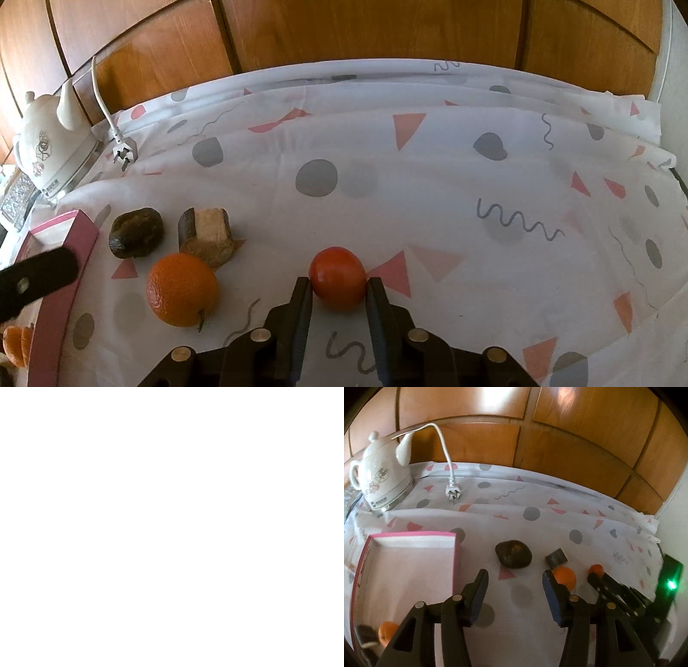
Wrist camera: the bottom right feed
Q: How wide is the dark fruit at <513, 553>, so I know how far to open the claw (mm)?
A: 44 mm.
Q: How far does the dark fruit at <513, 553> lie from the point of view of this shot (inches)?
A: 6.6 in.
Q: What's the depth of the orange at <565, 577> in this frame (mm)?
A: 151 mm.
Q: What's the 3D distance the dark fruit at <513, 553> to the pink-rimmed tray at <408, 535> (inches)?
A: 6.2 in.
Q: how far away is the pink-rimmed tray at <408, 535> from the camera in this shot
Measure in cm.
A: 14.7 cm.
